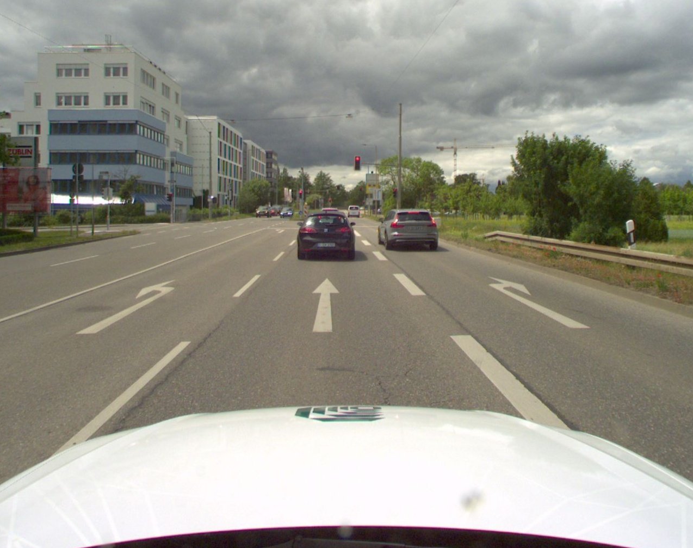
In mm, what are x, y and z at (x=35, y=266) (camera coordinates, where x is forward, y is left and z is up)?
(14800, 8831, 230)

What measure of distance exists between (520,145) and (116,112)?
60410mm

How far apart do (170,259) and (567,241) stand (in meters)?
11.1

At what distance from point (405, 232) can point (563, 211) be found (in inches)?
198

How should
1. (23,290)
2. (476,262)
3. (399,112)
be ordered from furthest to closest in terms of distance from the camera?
(399,112)
(476,262)
(23,290)

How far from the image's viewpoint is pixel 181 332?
665 cm

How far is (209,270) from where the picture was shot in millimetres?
13213

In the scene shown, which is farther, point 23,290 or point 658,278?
point 23,290

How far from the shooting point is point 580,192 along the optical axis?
1219 centimetres

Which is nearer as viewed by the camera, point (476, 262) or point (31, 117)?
point (476, 262)

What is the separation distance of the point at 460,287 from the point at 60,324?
22.1 feet

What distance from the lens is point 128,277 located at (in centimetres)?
1211

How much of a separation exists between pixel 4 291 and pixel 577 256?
40.4 ft

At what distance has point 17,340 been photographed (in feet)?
20.8

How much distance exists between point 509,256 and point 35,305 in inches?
447

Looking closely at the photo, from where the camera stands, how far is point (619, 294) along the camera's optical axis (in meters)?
9.12

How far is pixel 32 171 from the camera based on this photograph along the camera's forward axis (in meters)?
34.2

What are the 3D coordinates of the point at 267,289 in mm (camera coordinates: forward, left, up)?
(10012, 1493, -253)

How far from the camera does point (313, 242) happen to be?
15042mm

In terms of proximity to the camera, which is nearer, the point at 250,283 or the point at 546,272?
the point at 250,283

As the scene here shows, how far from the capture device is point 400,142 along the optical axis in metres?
47.0

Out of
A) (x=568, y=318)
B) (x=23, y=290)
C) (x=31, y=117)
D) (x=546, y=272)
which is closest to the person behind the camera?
(x=568, y=318)

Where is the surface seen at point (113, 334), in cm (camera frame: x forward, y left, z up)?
(657, 287, -72)
